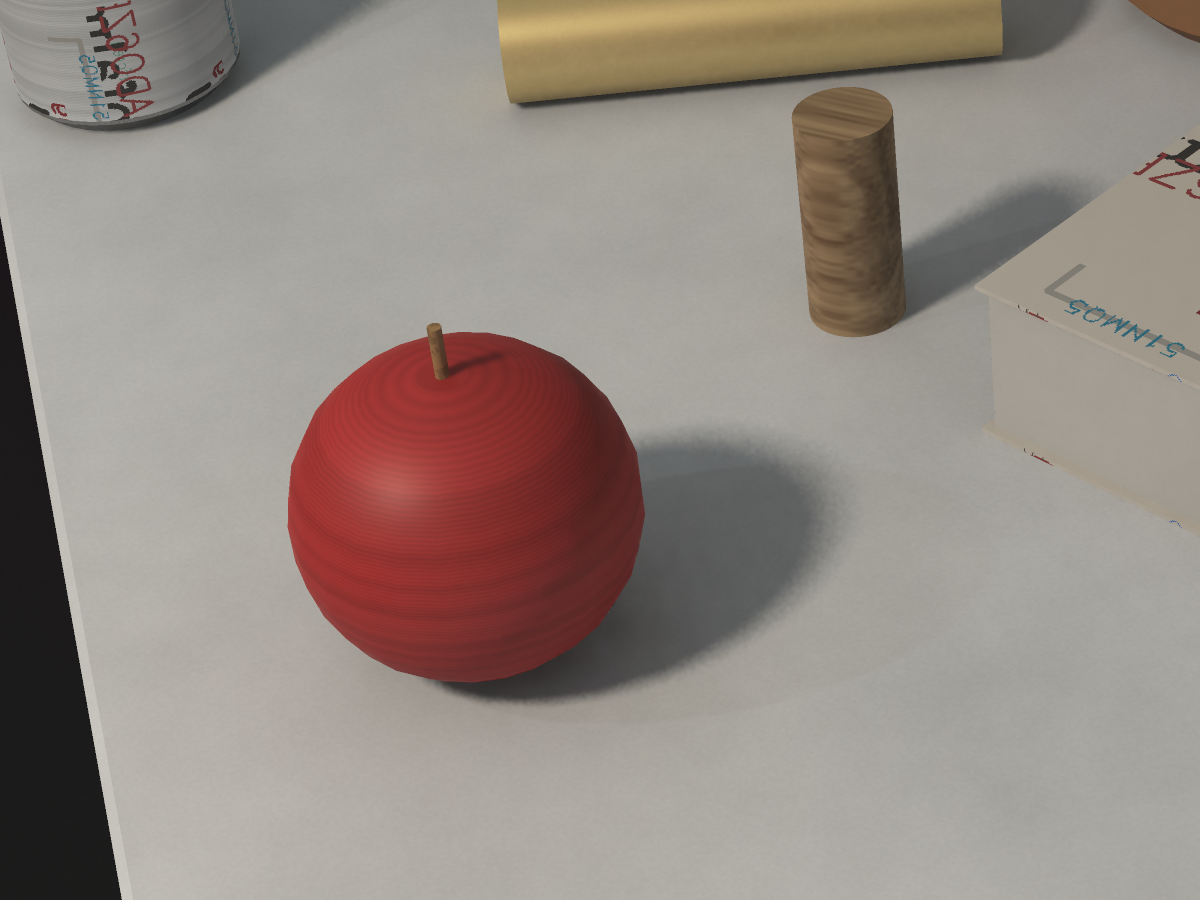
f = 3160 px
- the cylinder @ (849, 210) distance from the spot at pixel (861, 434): 4.4 cm.
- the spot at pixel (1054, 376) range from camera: 58.0 cm.
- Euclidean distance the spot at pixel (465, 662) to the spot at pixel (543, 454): 3.9 cm.
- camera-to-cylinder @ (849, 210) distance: 61.2 cm.
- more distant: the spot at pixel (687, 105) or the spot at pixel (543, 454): The spot at pixel (687, 105).
